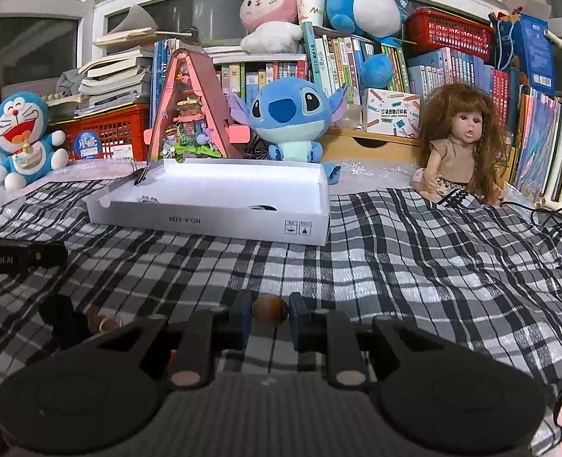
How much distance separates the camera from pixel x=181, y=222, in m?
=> About 0.294 m from the camera.
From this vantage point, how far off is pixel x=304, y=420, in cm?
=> Around 4.4 cm.
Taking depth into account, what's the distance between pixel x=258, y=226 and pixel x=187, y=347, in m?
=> Roughly 0.223 m.
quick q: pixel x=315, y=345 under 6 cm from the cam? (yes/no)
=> No.
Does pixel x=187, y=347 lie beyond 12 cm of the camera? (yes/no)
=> No.
